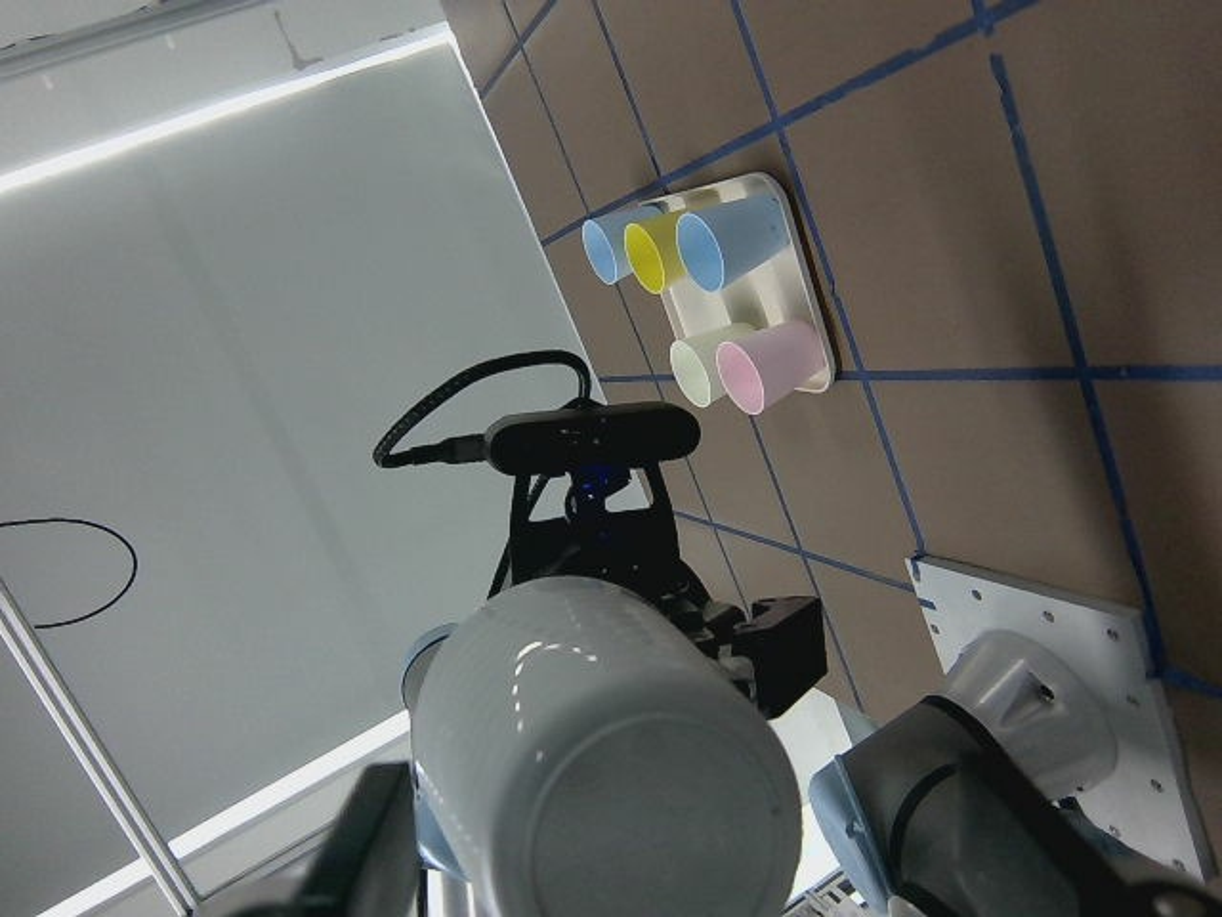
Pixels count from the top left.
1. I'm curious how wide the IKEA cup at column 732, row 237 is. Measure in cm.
7 centimeters
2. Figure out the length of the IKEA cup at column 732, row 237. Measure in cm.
10 centimeters
